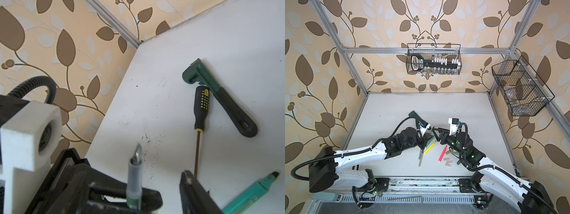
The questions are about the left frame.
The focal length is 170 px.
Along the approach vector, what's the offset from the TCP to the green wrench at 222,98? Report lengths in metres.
0.212 m
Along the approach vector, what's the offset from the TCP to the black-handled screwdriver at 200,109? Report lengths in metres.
0.215 m
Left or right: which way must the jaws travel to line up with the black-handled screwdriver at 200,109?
right
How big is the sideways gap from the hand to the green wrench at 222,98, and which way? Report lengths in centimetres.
right by 17.3 cm
